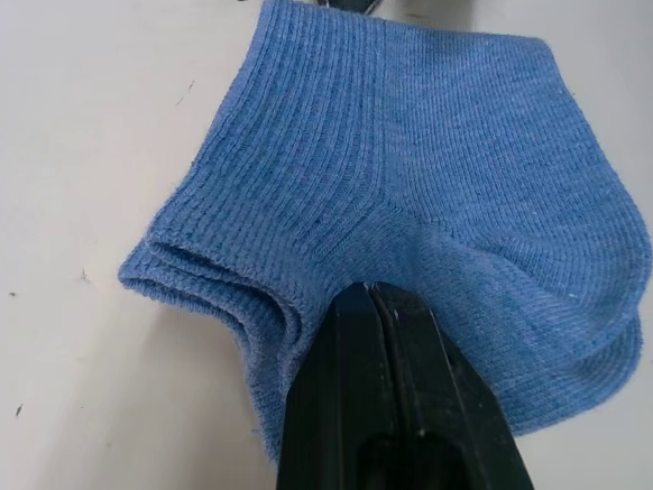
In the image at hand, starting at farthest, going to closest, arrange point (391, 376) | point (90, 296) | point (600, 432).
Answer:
1. point (90, 296)
2. point (600, 432)
3. point (391, 376)

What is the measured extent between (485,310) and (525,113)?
0.059 meters

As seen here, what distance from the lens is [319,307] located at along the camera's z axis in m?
0.082

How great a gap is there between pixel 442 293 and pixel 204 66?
0.332 feet

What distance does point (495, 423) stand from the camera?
0.060m

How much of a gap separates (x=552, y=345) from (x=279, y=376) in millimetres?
51

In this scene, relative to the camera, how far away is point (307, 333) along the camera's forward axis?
0.078m

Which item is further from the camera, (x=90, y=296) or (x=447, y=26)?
(x=447, y=26)

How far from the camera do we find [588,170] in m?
0.103

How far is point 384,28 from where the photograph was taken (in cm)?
12.7

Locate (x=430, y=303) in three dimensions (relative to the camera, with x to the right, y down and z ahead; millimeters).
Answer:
(21, 12, 93)

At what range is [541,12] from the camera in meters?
0.151

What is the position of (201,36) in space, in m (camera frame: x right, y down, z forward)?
(-0.040, -0.067, 0.145)

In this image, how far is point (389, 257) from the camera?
99mm

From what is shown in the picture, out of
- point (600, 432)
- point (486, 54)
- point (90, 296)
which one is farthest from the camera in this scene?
point (486, 54)

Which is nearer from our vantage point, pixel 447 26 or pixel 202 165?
pixel 202 165

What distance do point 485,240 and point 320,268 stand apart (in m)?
0.039

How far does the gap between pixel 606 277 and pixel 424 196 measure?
4.3 cm

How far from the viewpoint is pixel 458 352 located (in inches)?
2.78

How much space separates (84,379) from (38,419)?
1.1cm

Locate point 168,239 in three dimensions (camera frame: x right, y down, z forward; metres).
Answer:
(-0.025, -0.001, 0.070)

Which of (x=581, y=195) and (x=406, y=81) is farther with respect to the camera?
(x=406, y=81)

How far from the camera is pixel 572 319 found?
83mm
